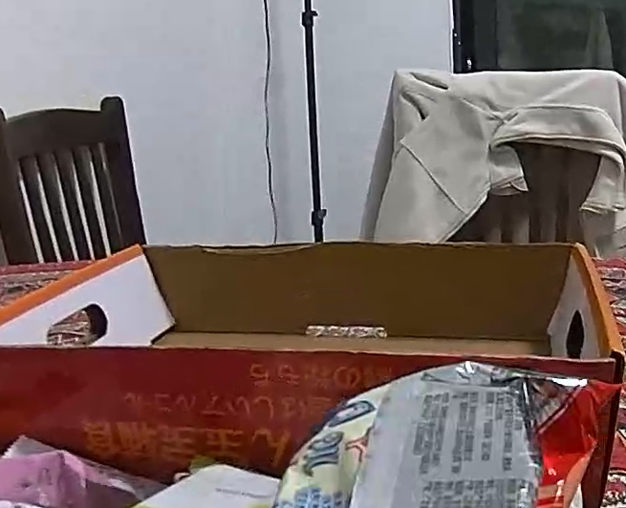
Does pixel (444, 161) or pixel (338, 70) sit farther from the camera? Pixel (338, 70).
distance pixel (283, 178) and pixel (247, 41) 0.40 m.
Let me know the depth of pixel (214, 42). 1.72 m.
